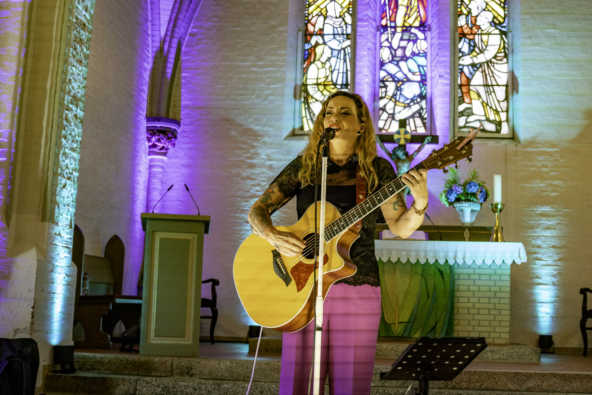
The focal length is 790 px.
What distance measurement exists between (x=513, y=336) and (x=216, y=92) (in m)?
5.35

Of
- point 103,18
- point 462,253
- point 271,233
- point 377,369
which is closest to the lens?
point 271,233

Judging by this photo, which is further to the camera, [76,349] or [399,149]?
[399,149]

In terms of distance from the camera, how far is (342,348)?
10.5 ft

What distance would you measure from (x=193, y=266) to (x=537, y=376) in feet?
9.88

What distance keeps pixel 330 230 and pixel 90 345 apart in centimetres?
627

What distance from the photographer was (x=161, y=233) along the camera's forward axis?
6839 millimetres

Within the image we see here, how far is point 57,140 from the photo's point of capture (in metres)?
7.03

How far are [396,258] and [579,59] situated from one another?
486cm

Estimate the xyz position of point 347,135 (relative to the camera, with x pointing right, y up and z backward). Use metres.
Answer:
(0.22, 0.26, -3.28)

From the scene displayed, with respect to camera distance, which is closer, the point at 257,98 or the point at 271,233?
the point at 271,233

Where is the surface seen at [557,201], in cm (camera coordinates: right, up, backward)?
(351, -6, -1044)

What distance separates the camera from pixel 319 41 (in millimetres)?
11719

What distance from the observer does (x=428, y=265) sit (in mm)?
7895

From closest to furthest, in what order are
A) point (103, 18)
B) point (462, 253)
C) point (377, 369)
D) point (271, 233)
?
point (271, 233) → point (377, 369) → point (462, 253) → point (103, 18)

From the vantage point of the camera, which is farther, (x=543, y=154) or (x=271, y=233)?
(x=543, y=154)

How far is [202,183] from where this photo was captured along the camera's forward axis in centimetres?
1123

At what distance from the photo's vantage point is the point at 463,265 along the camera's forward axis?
7.94 metres

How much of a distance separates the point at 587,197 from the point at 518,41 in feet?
7.85

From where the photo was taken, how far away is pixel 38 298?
6.65 metres

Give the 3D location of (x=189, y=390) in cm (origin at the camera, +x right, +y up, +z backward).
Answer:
(-84, -153, -633)

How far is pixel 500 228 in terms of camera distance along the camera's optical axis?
8.43 meters

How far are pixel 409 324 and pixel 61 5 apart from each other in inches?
176
